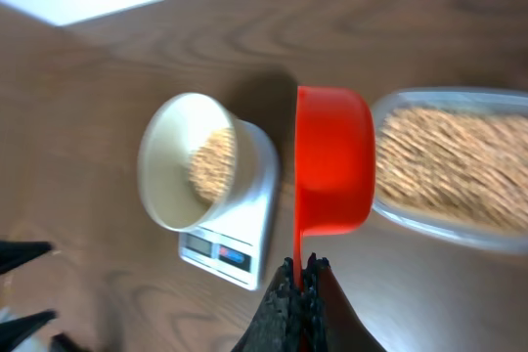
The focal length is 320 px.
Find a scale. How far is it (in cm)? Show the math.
Pixel: (224, 244)
Edges: (212, 272), (271, 143)
Size in pixels = sqrt((271 - 212)^2 + (272 - 143)^2) = 142 px
Physical size ≈ 20.5 cm
Depth = focal length * physical size / size in pixels = 320 * 20.5 / 142 = 46.2 cm
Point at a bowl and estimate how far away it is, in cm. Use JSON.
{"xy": [478, 101], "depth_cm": 25.1}
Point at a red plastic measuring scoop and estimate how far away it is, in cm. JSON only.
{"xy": [334, 140], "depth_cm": 9.5}
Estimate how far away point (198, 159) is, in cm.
44.8
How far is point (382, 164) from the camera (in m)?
0.299
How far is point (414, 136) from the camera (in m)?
0.288
